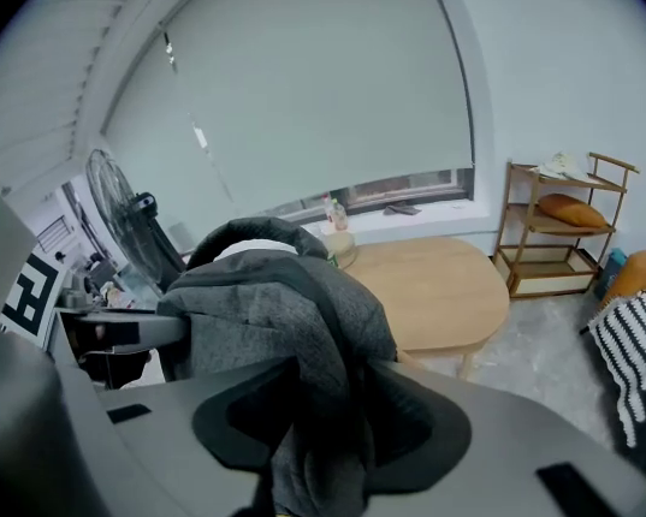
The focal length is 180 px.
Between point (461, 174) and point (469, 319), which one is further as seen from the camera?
point (461, 174)

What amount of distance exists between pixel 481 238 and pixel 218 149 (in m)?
2.155

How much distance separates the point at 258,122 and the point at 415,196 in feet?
4.350

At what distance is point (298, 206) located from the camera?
1668 mm

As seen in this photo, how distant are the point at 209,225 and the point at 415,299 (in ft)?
6.969

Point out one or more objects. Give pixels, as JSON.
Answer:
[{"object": "backpack", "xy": [280, 309]}]

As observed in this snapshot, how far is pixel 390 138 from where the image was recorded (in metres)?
1.036

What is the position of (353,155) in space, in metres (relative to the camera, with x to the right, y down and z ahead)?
(0.200, -0.705, 1.161)

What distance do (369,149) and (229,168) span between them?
1.171 metres

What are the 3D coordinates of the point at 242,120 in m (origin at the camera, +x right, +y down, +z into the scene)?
(-0.616, -1.055, 1.168)

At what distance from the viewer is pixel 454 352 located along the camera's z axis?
0.379 meters

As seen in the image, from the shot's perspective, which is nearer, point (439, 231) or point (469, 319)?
point (469, 319)

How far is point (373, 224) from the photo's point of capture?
1.279 metres

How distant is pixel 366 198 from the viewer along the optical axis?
1.540 m

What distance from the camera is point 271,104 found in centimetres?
106.2

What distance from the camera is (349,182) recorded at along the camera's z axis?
4.186ft

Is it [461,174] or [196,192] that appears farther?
[196,192]

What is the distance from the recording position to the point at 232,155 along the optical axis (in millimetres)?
1356
